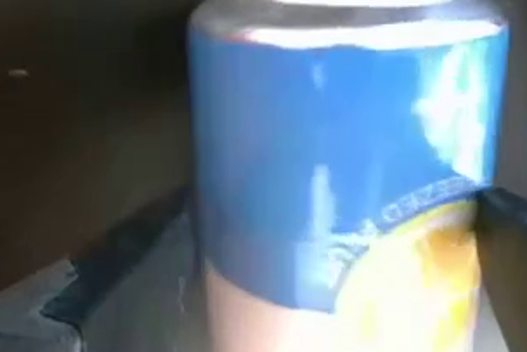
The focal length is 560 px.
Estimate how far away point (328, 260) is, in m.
0.090
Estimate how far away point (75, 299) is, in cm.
6.3
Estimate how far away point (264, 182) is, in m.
0.090
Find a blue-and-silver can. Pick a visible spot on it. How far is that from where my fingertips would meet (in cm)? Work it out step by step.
Where the fingertips would meet: pixel (334, 213), depth ≈ 10.9 cm
Blue-and-silver can: pixel (345, 177), depth ≈ 8.7 cm
Forward = object depth − fingertip depth = 8.7 − 10.9 = -2.2 cm
Right of the fingertips ≈ 0.0 cm
Down from the fingertips ≈ -0.9 cm
Distance = √(forward² + right² + down²) = √((-2.2)² + 0.0² + (-0.9)²) = 2.4 cm
